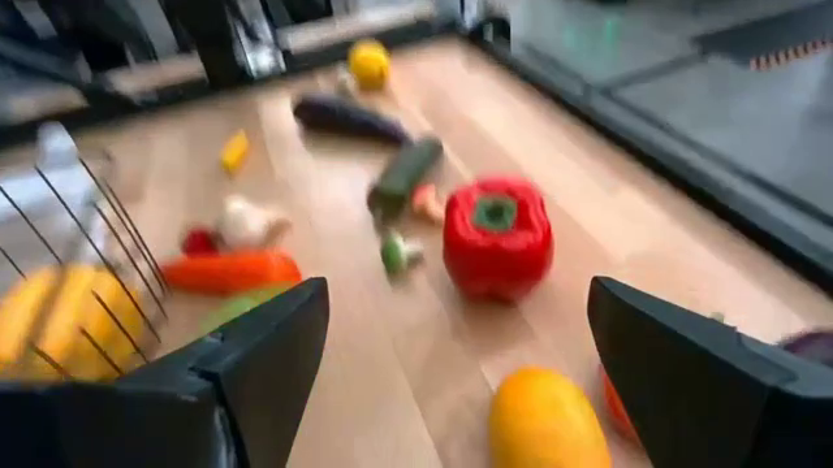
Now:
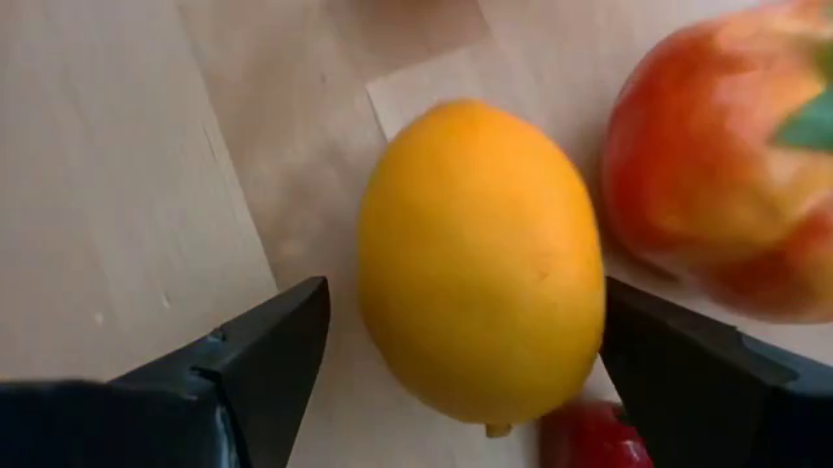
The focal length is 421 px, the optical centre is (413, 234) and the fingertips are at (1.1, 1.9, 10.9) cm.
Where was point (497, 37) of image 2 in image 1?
[540, 335]
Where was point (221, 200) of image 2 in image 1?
[415, 427]
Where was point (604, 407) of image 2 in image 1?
out of view
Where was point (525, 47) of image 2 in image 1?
[554, 338]
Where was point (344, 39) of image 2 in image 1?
[466, 345]
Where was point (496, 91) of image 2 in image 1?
[544, 361]
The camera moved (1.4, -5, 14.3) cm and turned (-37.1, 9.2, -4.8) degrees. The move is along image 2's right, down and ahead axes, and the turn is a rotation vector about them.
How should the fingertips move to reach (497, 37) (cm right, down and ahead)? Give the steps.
Match in image 1: (540, 335)
Lens distortion: small, but the parallax is too slight for a reliable depth
Estimated depth ≈ 14.1 cm
Right of the camera = (x - centre x) · depth / focal length = (497 - 413) · 14.1 / 421 = 2.8 cm
Down from the camera = (y - centre y) · depth / focal length = (37 - 234) · 14.1 / 421 = -6.6 cm
Offset = (right, down, depth) - fingertips = (2.8, -6.6, 14.1) - (1.1, 1.9, 10.9) = (1.7, -8.5, 3.2) cm
Is that point where the fingertips would close? no
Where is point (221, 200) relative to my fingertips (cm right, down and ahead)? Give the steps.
Match in image 1: (415, 427)
Lens distortion: small
Corrected for the turn = (415, 427) rotated by (37.1, -9.2, 4.8) degrees = (343, 138)
Shift in x = 343 - 221 = 122 px
Pixels from centre = 343 - 413 = -70 px
Depth = (focal length · move right - pixels from centre · move ahead) / shift = (421 · 1.4 - (-70) · 14.3) / 122 = (589.4 - (-1001)) / 122 = 1590.4 / 122 = 13.0 cm
Right of the camera = (x - centre x) · depth / focal length = (221 - 413) · 13.0 / 421 = -5.9 cm
Down from the camera = (y - centre y) · depth / focal length = (200 - 234) · 13.0 / 421 = -1.0 cm
Offset = (right, down, depth) - fingertips = (-5.9, -1.0, 13.0) - (1.1, 1.9, 10.9) = (-7.0, -2.9, 2.1) cm
Is that point where the fingertips would close? no
